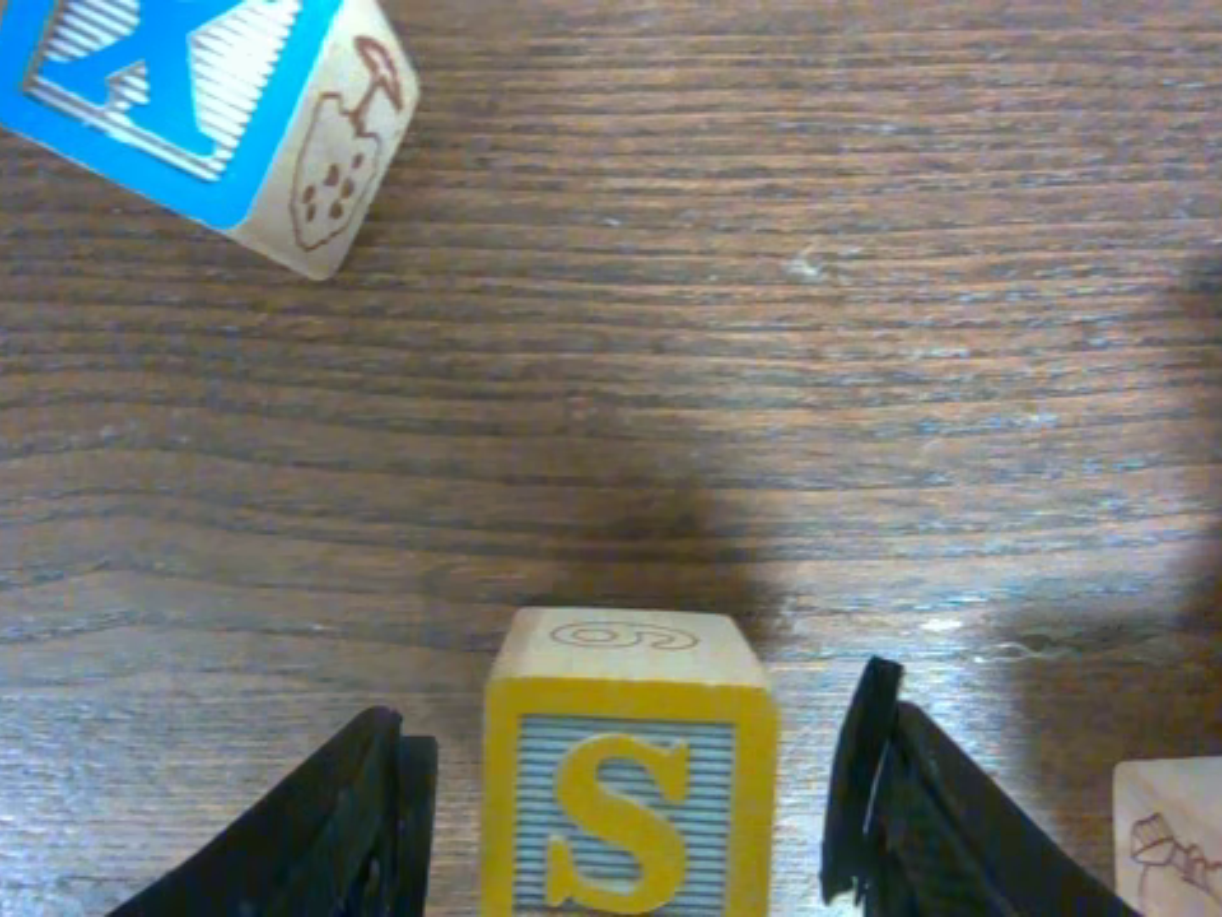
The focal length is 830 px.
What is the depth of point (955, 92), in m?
0.114
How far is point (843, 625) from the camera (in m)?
0.117
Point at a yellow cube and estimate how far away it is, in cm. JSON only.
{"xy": [630, 701], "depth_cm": 8.4}
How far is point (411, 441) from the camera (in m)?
0.117
